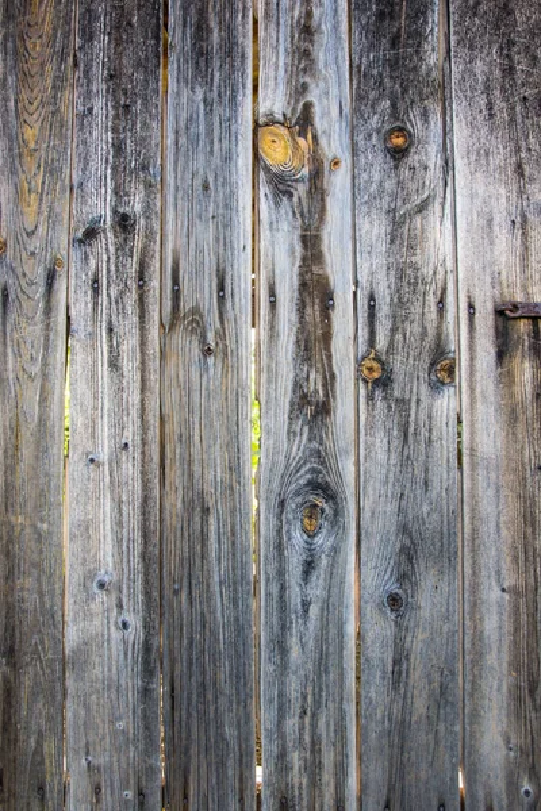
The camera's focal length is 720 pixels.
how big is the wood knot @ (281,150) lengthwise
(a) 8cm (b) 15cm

a

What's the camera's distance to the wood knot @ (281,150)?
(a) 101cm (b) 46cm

a

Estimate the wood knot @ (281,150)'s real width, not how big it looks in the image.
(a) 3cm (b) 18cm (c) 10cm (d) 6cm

d

